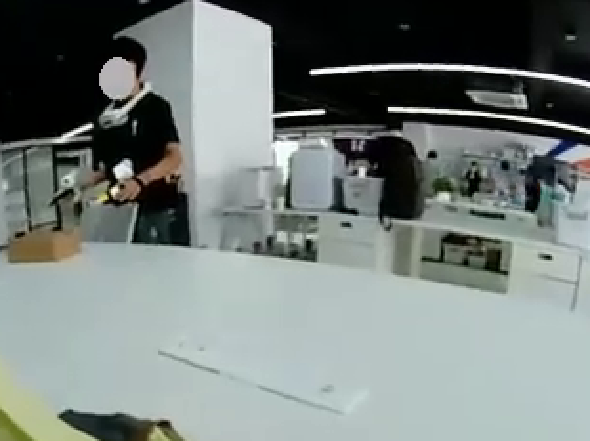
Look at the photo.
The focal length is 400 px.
which of the person at (132,149) and the spot at pixel (510,69) does the camera see from farther away
The spot at pixel (510,69).
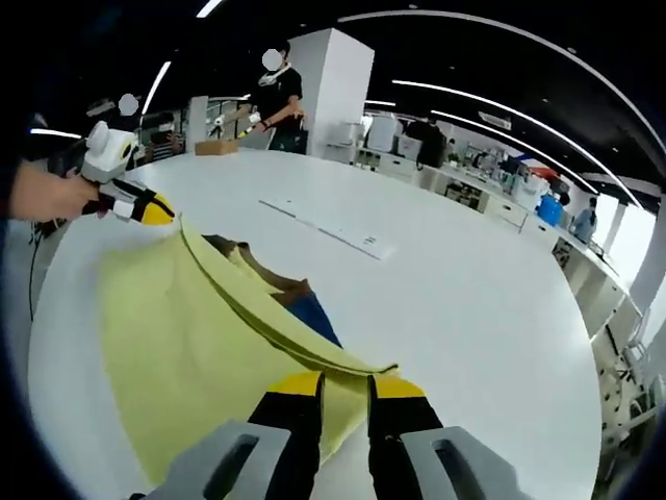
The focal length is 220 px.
which of the spot at pixel (174,299) and the table at (479,313) does the camera see from farther away
The table at (479,313).
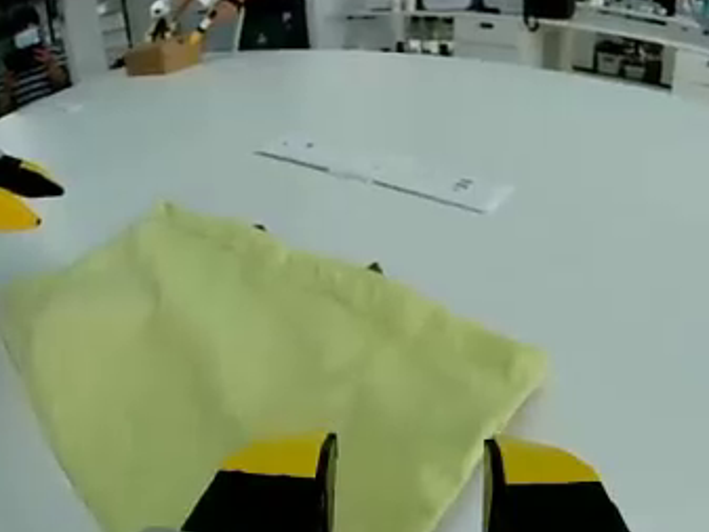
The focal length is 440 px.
which of the spot at pixel (179,451) and the spot at pixel (211,278) does the camera see from farther away
The spot at pixel (211,278).
